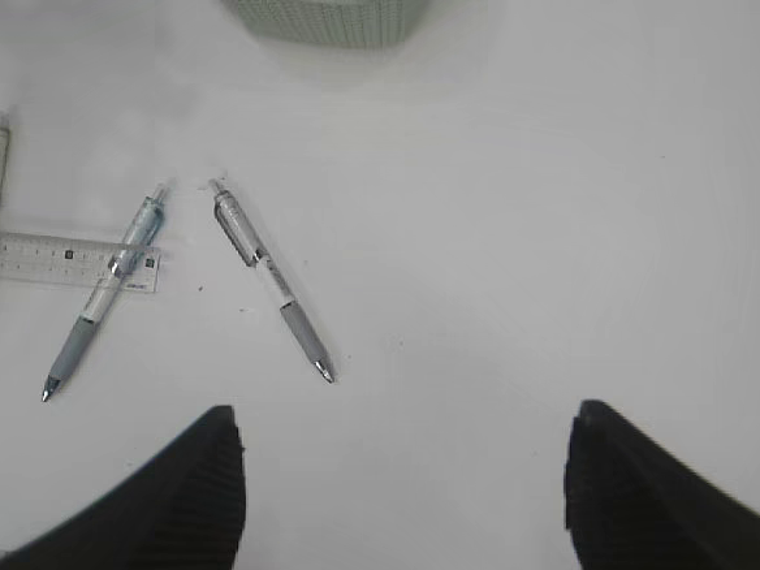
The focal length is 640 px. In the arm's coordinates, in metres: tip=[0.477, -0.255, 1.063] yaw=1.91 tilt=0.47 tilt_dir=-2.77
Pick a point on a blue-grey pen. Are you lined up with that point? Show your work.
Blue-grey pen: at (146, 224)
Where the gripper would land: (401, 349)
Gap right in the picture ≈ -0.160 m
Gap up in the picture ≈ 0.080 m
Picture right, in the arm's axes = (cos(yaw), sin(yaw)) = (cos(1.91), sin(1.91)) = (-0.333, 0.943)
Picture up, in the arm's axes = (-sin(yaw), cos(yaw)) = (-0.943, -0.333)
Move = gap right * picture right + gap up * picture up = -0.160 * (-0.333, 0.943) + 0.080 * (-0.943, -0.333) = (-0.022, -0.178) m
New position = tip + move = (0.477, -0.255) + (-0.022, -0.178) = (0.455, -0.433) m
Length of the move = sqrt((-0.022)^2 + (-0.178)^2) = 0.179 m
Lined up (within 0.02 m)? 0.179 >= 0.02, so no
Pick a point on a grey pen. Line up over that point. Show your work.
Grey pen: at (238, 228)
Where the gripper would land: (401, 349)
Gap right in the picture ≈ -0.101 m
Gap up in the picture ≈ 0.077 m
Picture right, in the arm's axes = (cos(yaw), sin(yaw)) = (cos(1.91), sin(1.91)) = (-0.333, 0.943)
Picture up, in the arm's axes = (-sin(yaw), cos(yaw)) = (-0.943, -0.333)
Move = gap right * picture right + gap up * picture up = -0.101 * (-0.333, 0.943) + 0.077 * (-0.943, -0.333) = (-0.039, -0.121) m
New position = tip + move = (0.477, -0.255) + (-0.039, -0.121) = (0.438, -0.376) m
Length of the move = sqrt((-0.039)^2 + (-0.121)^2) = 0.127 m
Already lined up (within 0.02 m)? 0.127 >= 0.02, so no
